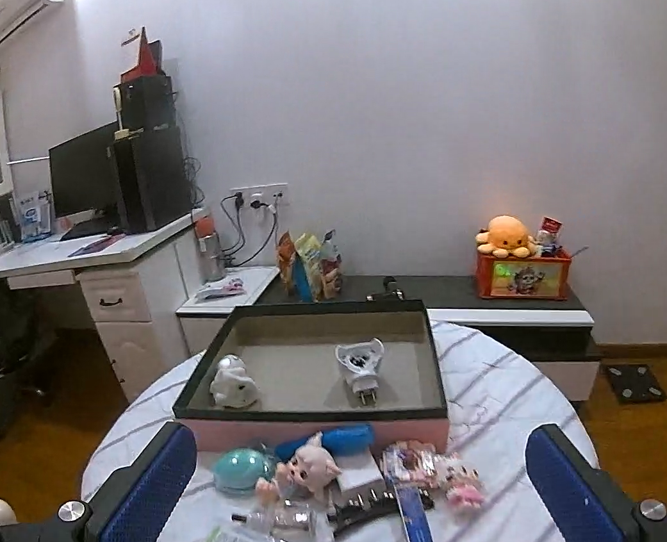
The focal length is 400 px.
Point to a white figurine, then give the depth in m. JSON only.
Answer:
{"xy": [233, 379], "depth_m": 0.421}

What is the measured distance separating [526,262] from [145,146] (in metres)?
1.387

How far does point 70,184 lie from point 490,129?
1.806 m

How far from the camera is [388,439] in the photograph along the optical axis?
0.345m

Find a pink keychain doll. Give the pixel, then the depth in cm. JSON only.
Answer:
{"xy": [459, 482], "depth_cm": 28.4}

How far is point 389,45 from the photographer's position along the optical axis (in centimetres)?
125.4

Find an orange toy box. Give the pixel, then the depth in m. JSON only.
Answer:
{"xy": [523, 274], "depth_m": 1.239}

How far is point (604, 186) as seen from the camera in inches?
49.12

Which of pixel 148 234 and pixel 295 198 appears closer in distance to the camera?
pixel 148 234

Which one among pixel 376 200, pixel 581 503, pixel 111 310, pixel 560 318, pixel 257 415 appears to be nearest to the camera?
pixel 581 503

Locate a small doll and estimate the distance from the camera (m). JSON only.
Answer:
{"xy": [305, 469], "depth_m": 0.308}

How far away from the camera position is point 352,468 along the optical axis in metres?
0.324

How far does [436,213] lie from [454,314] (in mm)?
423

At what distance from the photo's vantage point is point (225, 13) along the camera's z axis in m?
1.304

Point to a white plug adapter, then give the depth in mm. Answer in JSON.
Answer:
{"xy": [361, 367], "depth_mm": 444}

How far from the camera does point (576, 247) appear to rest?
1.363 m

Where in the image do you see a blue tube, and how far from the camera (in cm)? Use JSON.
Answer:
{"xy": [416, 522], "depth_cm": 26.1}

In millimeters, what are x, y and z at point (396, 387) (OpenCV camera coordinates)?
(74, 137, 450)

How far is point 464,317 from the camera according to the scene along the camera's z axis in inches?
47.05

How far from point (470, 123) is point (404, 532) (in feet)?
4.420

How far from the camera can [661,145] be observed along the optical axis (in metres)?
1.113

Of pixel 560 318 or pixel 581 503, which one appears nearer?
pixel 581 503

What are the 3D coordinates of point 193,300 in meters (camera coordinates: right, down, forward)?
(-0.531, 0.104, 1.435)
